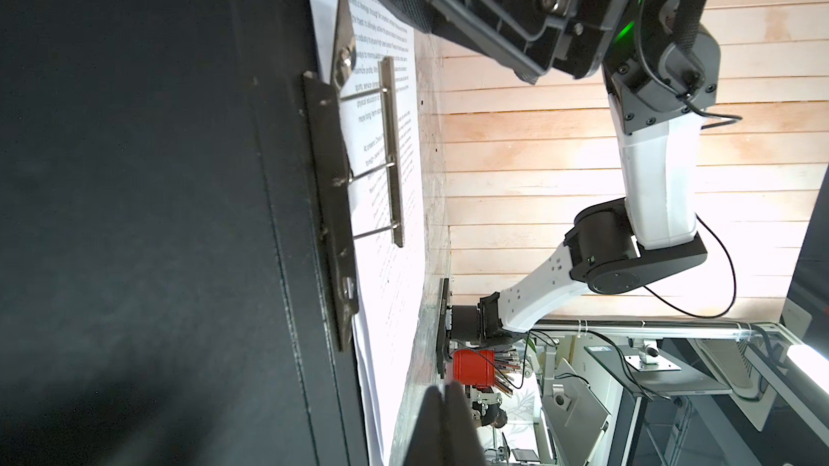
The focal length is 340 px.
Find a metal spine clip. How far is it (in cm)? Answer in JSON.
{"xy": [323, 96], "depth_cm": 10.8}
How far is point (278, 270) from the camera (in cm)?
9.3
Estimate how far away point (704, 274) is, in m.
0.937
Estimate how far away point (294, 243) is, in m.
0.101
